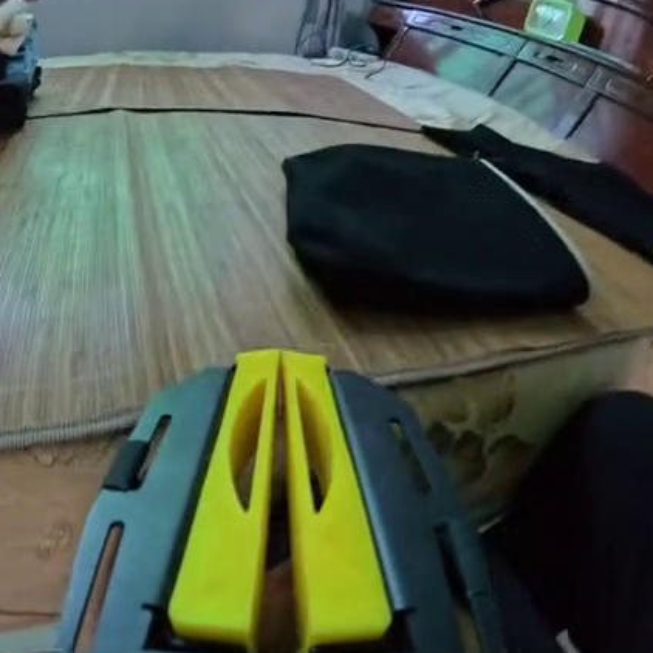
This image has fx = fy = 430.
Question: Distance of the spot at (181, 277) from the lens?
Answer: Roughly 0.394 m.

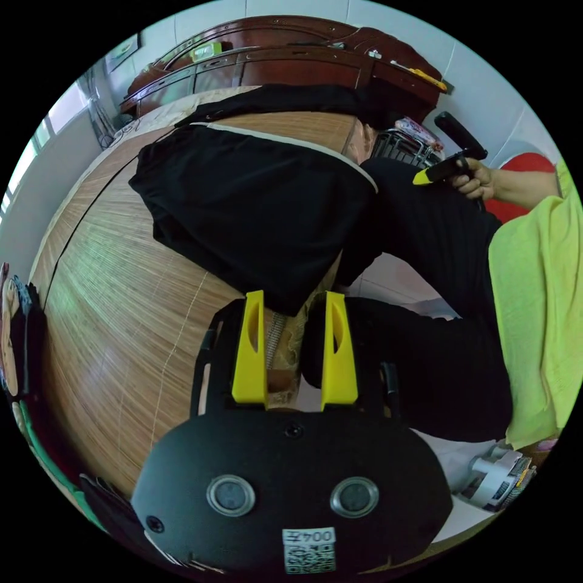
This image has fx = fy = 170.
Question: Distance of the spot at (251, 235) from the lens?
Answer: Roughly 0.204 m.

